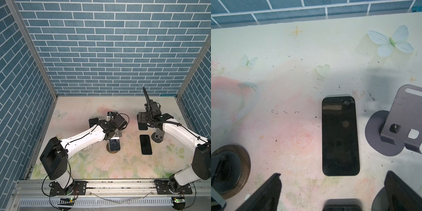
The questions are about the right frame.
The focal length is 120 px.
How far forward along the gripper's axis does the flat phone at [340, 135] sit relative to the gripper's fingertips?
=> around 13.3 centimeters
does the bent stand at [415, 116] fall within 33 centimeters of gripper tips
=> yep
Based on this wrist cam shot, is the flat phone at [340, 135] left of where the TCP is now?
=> nope
